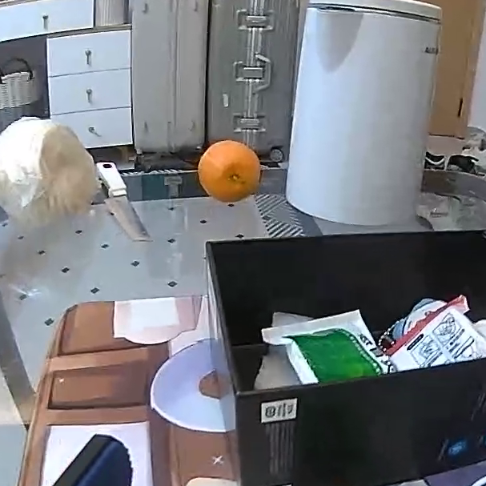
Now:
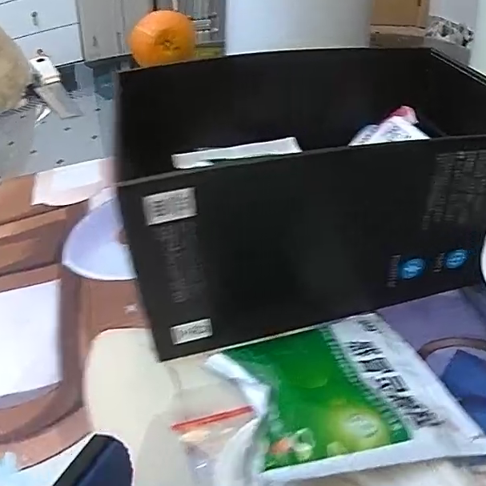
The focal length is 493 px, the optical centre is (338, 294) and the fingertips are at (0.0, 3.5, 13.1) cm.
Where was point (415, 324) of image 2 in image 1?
out of view
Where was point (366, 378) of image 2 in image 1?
out of view
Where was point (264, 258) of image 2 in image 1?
[343, 445]
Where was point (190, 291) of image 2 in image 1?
[282, 466]
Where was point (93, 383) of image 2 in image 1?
out of view
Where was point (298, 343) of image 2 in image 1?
out of view
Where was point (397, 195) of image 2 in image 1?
[453, 400]
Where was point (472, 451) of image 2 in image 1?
out of view
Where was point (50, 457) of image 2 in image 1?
out of view
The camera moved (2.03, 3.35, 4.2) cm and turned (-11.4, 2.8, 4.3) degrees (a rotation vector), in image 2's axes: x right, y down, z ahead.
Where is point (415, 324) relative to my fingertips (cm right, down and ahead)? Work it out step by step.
In image 1: out of view, so can't triangulate
Estimated depth ≈ 19.6 cm
Right of the camera = (x - centre x) · depth / focal length = (415 - 338) · 19.6 / 493 = 3.1 cm
Down from the camera = (y - centre y) · depth / focal length = (324 - 294) · 19.6 / 493 = 1.2 cm
From the fingertips = (right, down, depth) - fingertips = (3.1, 1.2, 19.6) - (0.0, 3.5, 13.1) = (3.1, -2.3, 6.5) cm
Between the fingers? no
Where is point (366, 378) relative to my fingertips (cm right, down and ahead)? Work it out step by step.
In image 1: out of view, so can't triangulate
Estimated depth ≈ 15.0 cm
Right of the camera = (x - centre x) · depth / focal length = (366 - 338) · 15.0 / 493 = 0.9 cm
Down from the camera = (y - centre y) · depth / focal length = (378 - 294) · 15.0 / 493 = 2.6 cm
From the fingertips = (right, down, depth) - fingertips = (0.9, 2.6, 15.0) - (0.0, 3.5, 13.1) = (0.9, -0.9, 1.9) cm
Between the fingers? no
